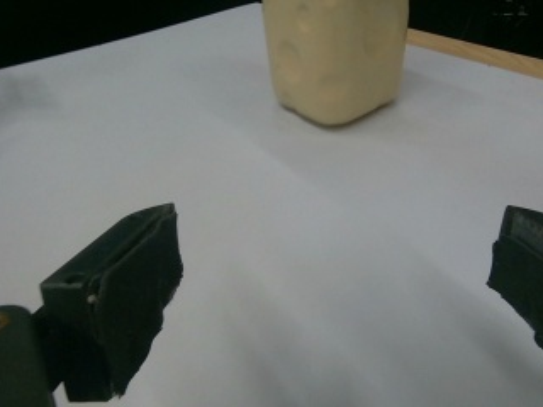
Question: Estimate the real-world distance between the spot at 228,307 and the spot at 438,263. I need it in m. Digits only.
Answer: 0.101

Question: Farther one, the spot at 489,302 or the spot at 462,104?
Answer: spot at 462,104

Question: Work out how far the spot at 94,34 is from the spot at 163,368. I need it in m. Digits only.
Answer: 0.549

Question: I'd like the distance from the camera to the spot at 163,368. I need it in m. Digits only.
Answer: 0.152

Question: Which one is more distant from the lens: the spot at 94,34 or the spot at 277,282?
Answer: spot at 94,34

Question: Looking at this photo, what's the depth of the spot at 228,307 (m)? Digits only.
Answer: 0.169

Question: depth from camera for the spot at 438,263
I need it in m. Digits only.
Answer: 0.172

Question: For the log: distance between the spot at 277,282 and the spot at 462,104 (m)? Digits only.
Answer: 0.217

